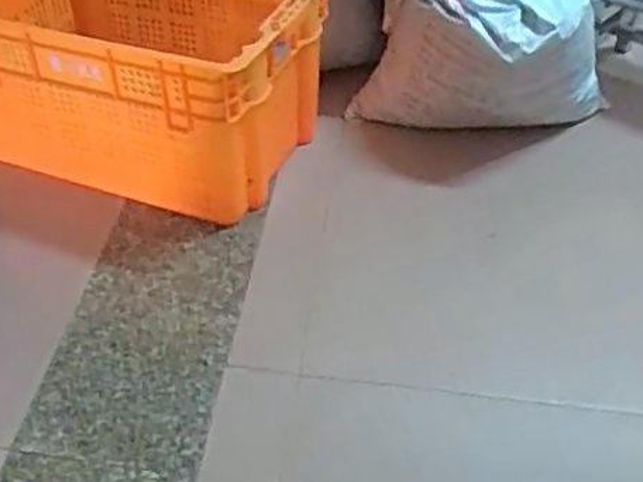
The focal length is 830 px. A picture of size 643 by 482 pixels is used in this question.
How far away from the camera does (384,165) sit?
1560 mm

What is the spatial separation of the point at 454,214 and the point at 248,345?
0.450 meters

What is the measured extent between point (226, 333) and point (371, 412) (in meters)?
0.240

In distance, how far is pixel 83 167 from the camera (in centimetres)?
142.1

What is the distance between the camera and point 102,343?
1.200 meters

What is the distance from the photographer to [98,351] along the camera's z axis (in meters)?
1.188

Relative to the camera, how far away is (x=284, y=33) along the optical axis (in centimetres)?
124.4

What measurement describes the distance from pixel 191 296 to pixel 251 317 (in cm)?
10.8

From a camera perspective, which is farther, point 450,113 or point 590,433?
point 450,113

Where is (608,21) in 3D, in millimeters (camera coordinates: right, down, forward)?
(583, -449, 1743)

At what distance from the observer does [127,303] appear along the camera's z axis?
1258 millimetres

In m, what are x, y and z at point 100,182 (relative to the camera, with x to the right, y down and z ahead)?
(-0.390, -0.103, 1.431)

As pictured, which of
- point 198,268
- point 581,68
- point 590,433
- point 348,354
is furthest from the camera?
point 581,68

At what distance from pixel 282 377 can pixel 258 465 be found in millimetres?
126

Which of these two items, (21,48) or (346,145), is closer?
(21,48)

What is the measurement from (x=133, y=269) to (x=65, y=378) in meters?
0.234

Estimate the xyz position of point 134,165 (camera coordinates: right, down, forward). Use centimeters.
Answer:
(-31.6, -12.8, 137.3)

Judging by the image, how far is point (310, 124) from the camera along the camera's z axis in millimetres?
1526

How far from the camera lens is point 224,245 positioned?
134.6cm

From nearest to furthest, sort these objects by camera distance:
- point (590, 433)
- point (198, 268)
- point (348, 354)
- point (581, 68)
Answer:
point (590, 433) < point (348, 354) < point (198, 268) < point (581, 68)

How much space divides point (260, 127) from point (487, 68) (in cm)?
39.5

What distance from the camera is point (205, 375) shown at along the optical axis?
1.142 metres

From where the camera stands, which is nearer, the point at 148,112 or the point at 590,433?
the point at 590,433
